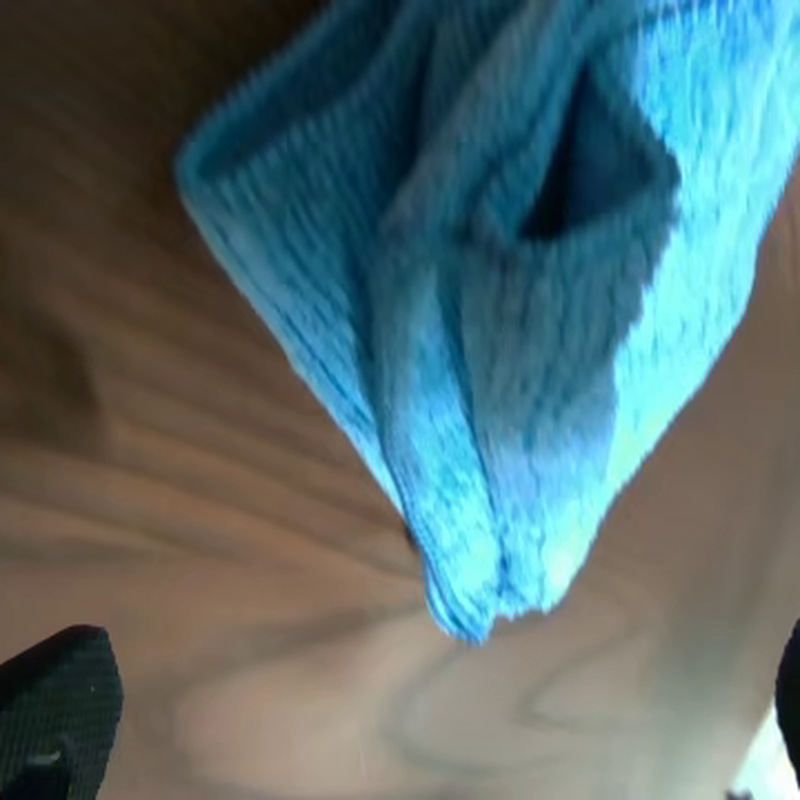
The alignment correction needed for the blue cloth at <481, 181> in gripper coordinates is 0.3 in to the right and 2.2 in up.
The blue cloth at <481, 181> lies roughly 2.5 in from the fingertips.
